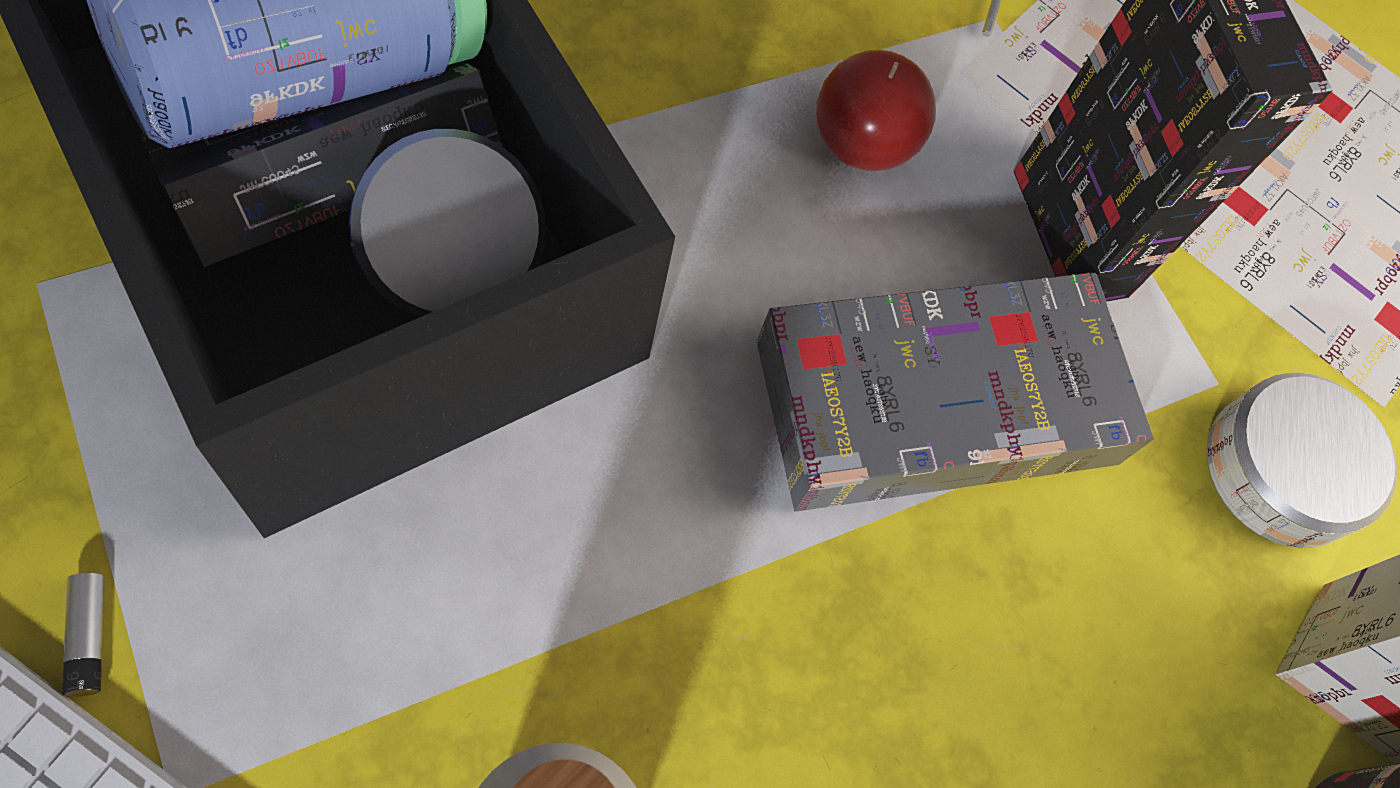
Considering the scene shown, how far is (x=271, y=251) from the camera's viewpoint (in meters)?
0.59

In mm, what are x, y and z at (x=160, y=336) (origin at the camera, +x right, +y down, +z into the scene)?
(-201, -21, 444)

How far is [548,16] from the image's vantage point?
0.68m

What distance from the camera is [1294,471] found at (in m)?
0.58

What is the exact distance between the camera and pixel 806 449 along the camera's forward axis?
21.59 inches

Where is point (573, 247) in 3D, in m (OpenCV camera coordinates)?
(-0.063, -0.072, 0.590)

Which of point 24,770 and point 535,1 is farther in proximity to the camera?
point 535,1

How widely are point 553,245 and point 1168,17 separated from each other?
308mm

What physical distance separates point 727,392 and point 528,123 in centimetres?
16.2

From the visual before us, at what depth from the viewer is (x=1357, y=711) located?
554mm

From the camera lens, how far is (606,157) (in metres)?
0.50

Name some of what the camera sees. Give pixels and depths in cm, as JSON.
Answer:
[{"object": "box", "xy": [1164, 131], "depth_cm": 53.5}]

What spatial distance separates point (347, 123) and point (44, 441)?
0.661 feet

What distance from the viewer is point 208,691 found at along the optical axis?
511 millimetres

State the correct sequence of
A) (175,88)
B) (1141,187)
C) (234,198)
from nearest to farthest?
(175,88) → (234,198) → (1141,187)

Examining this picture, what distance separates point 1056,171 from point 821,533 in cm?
23.2

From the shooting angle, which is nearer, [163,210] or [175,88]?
[175,88]

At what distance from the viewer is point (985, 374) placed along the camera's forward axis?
1.890 feet
